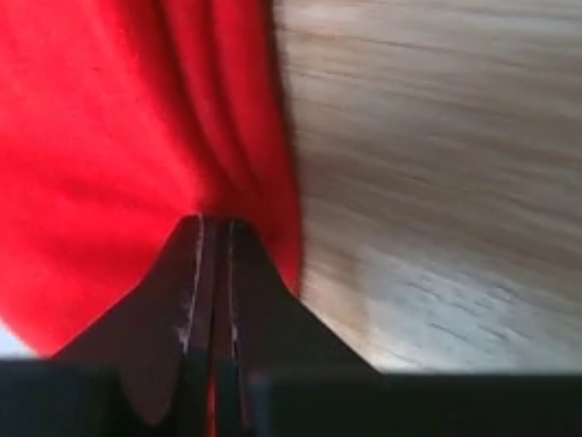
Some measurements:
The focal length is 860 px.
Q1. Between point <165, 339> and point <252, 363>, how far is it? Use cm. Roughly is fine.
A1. 1cm

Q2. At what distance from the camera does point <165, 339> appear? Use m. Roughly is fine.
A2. 0.09m

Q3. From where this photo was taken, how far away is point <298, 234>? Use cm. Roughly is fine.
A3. 15cm

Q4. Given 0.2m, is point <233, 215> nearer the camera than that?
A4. yes

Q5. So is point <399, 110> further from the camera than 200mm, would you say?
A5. no

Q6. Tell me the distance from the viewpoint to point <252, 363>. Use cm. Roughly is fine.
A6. 8cm

